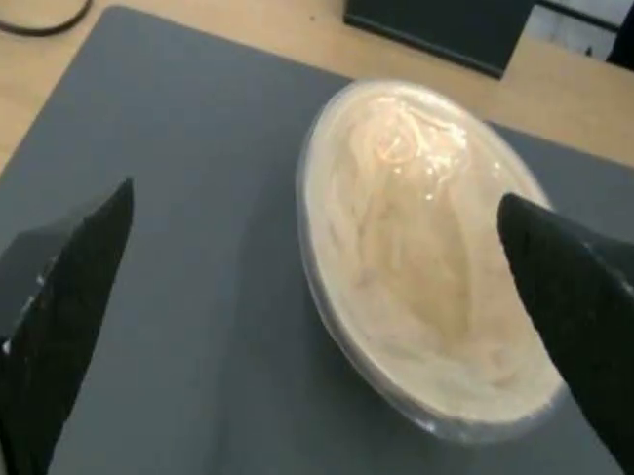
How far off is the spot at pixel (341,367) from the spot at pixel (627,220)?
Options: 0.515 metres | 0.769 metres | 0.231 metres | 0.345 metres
0.345 metres

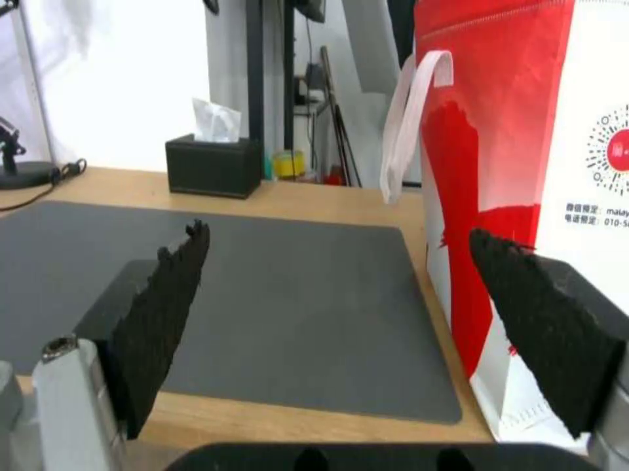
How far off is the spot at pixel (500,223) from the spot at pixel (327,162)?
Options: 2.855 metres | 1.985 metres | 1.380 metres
2.855 metres

